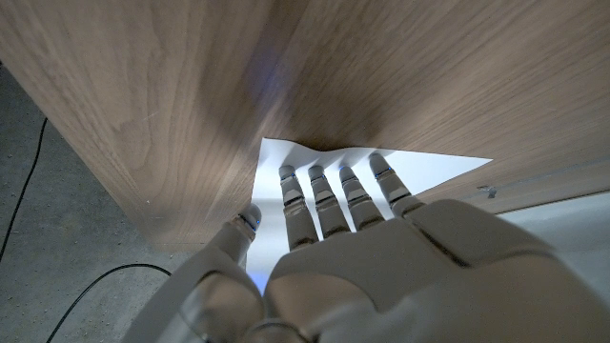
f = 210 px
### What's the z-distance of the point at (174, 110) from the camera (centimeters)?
9.3 cm

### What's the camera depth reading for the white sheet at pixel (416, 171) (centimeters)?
15.1 cm

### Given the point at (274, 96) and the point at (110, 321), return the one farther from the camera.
the point at (110, 321)

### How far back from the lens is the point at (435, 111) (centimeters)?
9.9 cm

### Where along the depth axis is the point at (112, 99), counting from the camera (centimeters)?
8.7 cm

